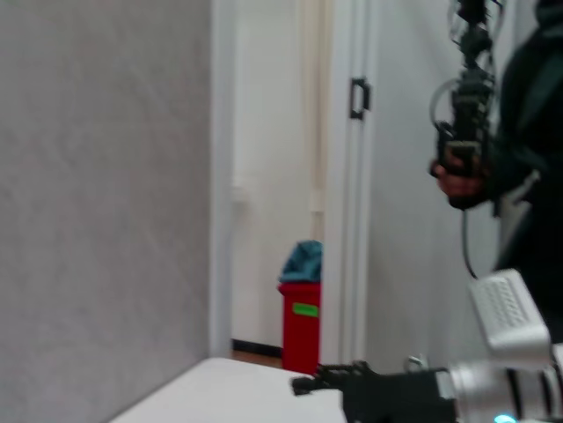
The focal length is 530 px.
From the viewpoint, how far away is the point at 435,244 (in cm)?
167.9

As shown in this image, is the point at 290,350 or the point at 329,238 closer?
the point at 329,238

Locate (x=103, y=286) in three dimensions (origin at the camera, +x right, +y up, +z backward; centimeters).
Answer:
(-20.9, -8.9, -65.4)

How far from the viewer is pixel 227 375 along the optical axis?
82.0 cm

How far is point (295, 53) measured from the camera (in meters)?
2.875

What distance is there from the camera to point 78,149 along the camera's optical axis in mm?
593

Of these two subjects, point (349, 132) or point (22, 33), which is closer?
point (22, 33)

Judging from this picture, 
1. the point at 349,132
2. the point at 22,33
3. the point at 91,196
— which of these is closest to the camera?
the point at 22,33

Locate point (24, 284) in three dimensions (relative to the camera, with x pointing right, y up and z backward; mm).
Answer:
(-252, -71, -543)

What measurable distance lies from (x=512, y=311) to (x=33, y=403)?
478 mm

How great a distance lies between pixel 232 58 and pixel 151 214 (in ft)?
1.031

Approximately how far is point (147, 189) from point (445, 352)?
136.9cm

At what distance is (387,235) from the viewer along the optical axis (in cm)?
160.0

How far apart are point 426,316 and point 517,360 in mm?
1401

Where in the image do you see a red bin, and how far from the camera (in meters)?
[302, 321], 2.429 meters

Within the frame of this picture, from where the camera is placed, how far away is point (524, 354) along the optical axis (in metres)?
0.362

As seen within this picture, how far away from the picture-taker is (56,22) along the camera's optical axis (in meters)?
0.542

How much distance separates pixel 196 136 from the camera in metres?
0.811
